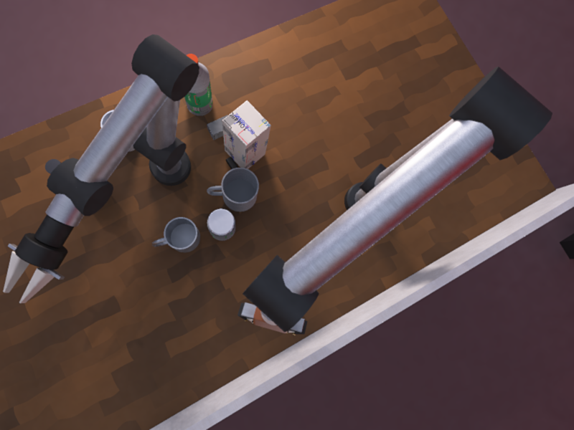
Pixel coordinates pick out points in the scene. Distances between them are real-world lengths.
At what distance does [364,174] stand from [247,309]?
55.3 cm

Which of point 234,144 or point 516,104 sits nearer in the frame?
point 516,104

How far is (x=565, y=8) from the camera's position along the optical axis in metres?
2.132

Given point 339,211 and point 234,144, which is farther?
point 339,211

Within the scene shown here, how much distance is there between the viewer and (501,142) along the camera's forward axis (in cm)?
45.3

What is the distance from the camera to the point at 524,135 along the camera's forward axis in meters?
0.438

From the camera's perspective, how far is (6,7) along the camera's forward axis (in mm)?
1763

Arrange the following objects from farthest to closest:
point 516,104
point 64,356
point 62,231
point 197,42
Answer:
1. point 197,42
2. point 64,356
3. point 62,231
4. point 516,104

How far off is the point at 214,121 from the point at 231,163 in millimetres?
117

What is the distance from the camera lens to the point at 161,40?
26.51 inches

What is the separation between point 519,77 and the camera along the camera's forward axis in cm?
201.8

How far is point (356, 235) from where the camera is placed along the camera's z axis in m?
0.503

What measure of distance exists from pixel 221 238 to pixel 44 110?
124.2 centimetres

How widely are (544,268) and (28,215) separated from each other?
2022 millimetres

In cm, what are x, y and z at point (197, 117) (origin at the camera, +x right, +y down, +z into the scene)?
(-23.9, -26.0, 107.4)

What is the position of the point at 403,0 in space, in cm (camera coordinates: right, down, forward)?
(35.5, -65.3, 122.1)

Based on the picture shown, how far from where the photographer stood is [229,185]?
1047 millimetres
